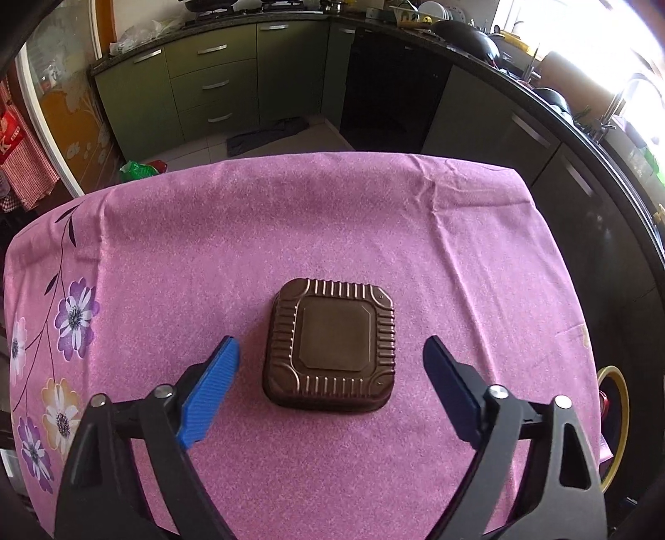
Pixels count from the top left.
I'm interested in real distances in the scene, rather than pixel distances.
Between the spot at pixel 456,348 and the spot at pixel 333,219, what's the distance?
Around 12.0 cm
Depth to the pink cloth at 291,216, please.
Around 17.1 cm
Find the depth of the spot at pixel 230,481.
Around 9.4 cm
